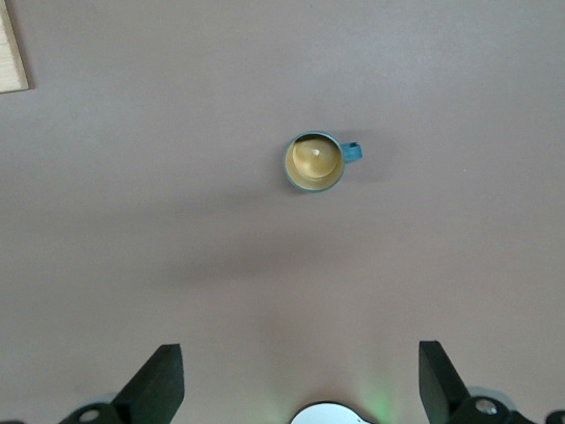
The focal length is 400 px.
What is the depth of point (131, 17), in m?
0.587
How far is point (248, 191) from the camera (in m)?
0.643
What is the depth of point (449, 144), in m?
0.621
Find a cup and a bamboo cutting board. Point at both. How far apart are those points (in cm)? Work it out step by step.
Cup: at (317, 159), depth ≈ 61.4 cm
Bamboo cutting board: at (9, 77), depth ≈ 59.7 cm
Difference in the image plane ≈ 47.7 cm
Depth difference = 61.4 − 59.7 = 1.7 cm
Straight-line distance = √(difference in the image plane² + depth difference²) = √(47.7² + 1.7²) = 47.7 cm
